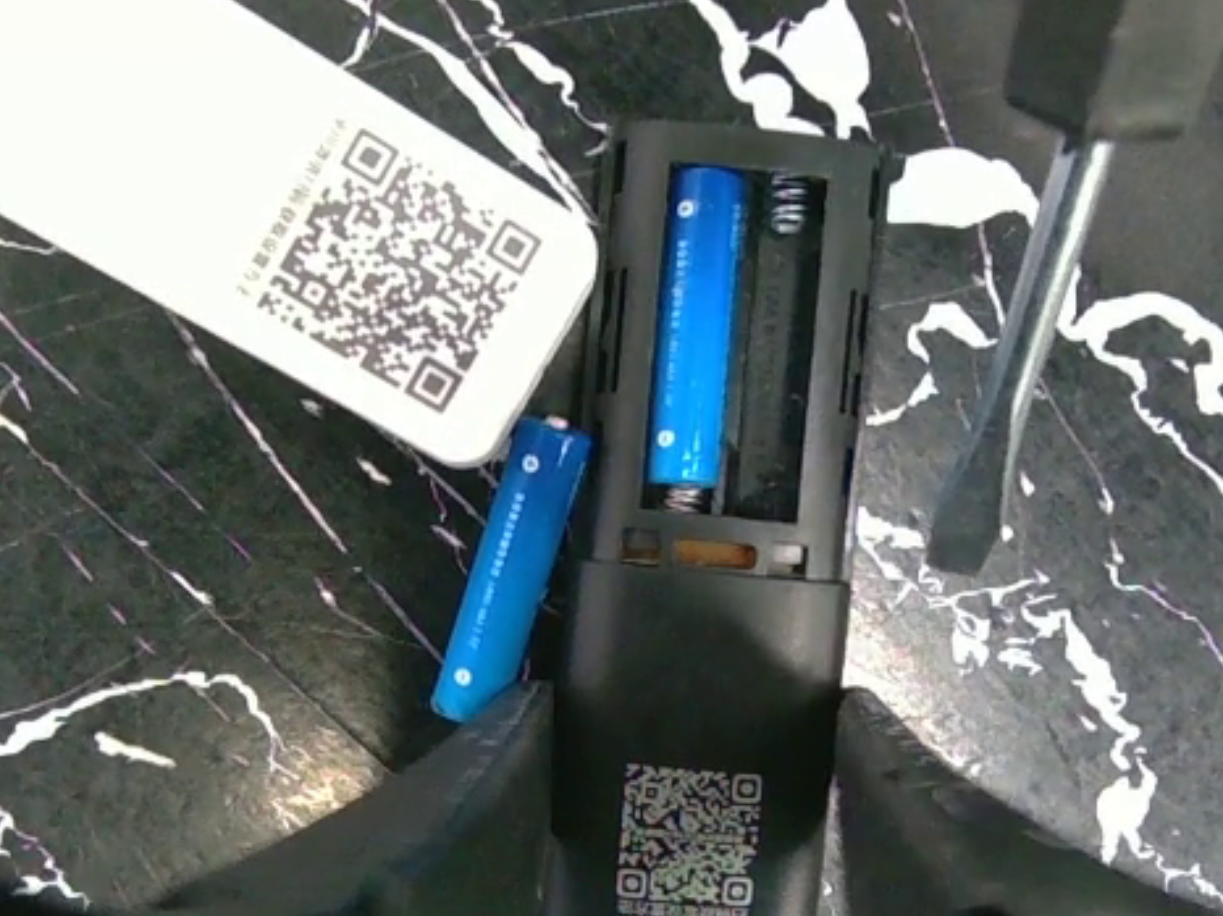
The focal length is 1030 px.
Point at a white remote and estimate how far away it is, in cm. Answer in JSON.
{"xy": [64, 80], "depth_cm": 11.7}
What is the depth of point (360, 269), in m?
0.125
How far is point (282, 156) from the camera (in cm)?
12.2
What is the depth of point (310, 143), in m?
0.123
